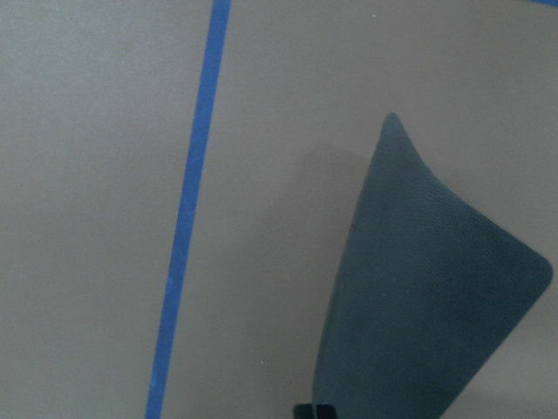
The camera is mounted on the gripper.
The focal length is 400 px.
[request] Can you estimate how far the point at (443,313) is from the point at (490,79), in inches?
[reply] about 5.1 inches
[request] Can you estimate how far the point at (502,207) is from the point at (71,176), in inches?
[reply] about 9.7 inches
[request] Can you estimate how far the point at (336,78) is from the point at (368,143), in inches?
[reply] about 1.6 inches
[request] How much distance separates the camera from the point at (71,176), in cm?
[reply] about 23.8 centimetres
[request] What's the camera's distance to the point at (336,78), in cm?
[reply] about 21.9 centimetres
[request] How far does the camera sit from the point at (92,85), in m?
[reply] about 0.231 metres
